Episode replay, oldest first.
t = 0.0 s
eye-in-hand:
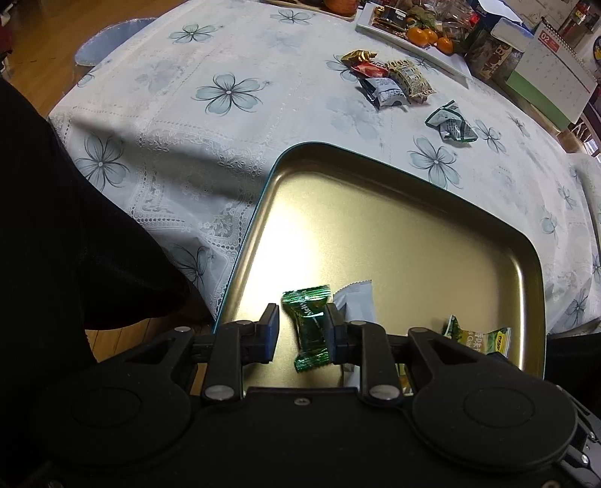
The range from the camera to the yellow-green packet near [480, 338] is 0.191 m.
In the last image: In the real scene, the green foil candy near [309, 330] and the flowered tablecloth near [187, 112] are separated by 0.241 m, point to point.
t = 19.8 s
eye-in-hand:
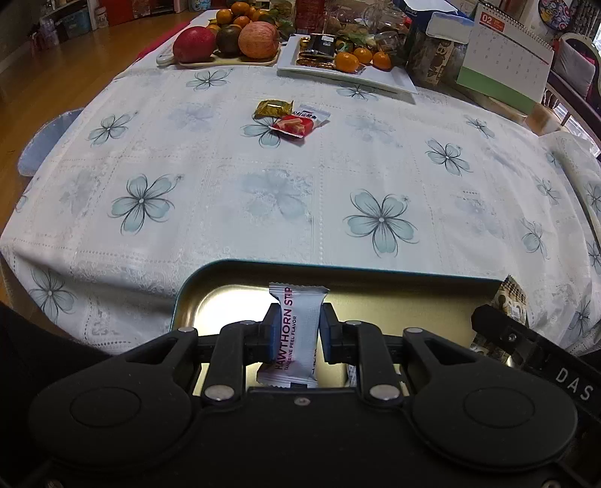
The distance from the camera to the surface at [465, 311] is 0.232 m.
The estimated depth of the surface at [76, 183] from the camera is 0.261 m.
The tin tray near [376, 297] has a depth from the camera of 0.229 m.
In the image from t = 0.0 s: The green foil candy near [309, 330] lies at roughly 0.179 m from the camera.
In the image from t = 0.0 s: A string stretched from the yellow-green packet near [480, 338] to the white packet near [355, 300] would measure 0.119 m.
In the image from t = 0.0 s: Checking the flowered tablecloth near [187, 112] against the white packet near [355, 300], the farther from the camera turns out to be the flowered tablecloth.
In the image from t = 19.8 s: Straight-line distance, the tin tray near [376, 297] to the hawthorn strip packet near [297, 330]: 0.108 m.
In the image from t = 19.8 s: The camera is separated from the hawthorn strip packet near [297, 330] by 0.142 m.
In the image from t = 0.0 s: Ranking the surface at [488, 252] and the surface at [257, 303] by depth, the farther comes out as the surface at [488, 252].
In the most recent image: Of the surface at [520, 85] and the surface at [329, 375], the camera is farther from the surface at [520, 85].
